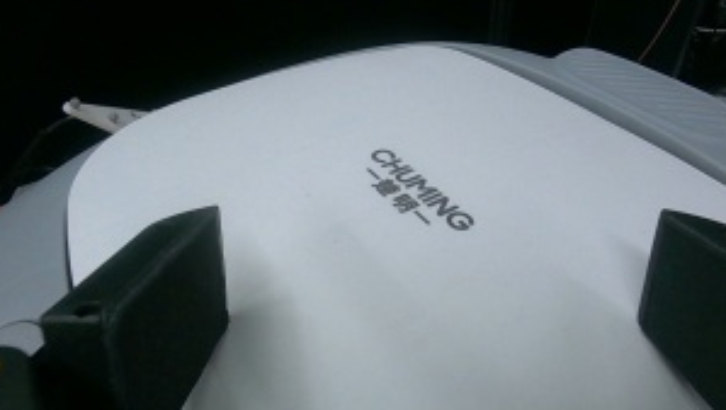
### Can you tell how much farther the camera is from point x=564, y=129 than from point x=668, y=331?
73mm

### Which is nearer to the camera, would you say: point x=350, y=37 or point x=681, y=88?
point x=681, y=88

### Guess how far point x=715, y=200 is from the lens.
120mm

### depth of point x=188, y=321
82mm

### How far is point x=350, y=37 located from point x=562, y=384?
1404mm

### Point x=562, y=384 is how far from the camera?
86mm

